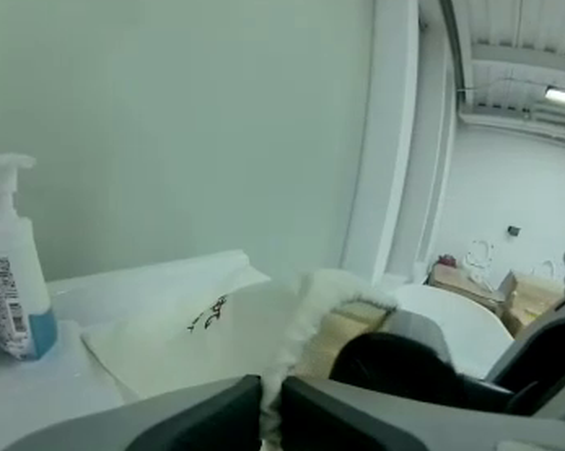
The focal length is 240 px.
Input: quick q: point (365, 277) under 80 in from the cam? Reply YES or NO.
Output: YES
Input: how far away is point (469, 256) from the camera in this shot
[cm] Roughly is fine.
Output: 305 cm
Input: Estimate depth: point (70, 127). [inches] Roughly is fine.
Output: 12 in
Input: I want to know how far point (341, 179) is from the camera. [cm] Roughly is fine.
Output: 101 cm
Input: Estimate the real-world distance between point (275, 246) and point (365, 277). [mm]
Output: 586 mm
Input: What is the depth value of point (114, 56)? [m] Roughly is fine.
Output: 0.32 m
